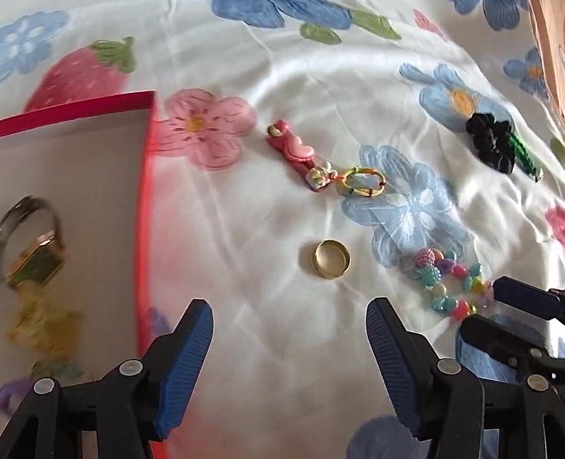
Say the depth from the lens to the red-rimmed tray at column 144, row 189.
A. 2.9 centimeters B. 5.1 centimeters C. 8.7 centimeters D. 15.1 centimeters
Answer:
D
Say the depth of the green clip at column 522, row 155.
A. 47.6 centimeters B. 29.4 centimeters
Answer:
B
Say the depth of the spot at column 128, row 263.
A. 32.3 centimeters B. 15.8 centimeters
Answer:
B
